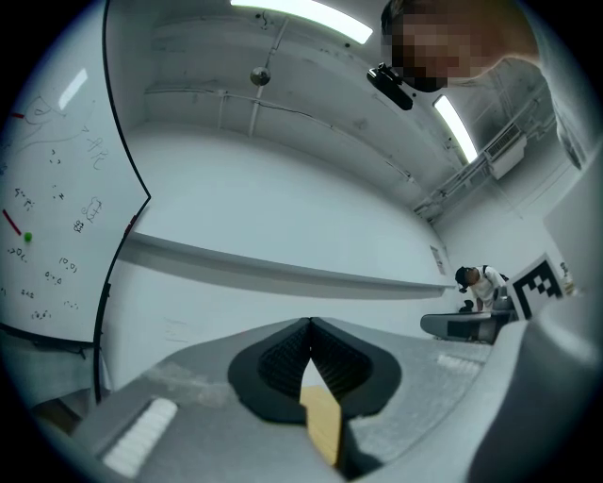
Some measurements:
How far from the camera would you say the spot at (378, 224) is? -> 1482 millimeters
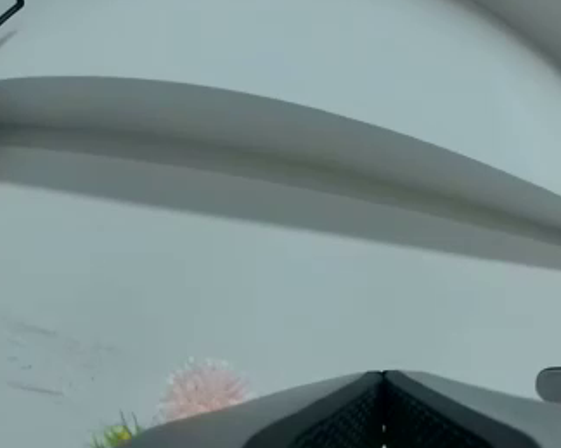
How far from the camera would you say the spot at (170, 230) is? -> 475 millimeters
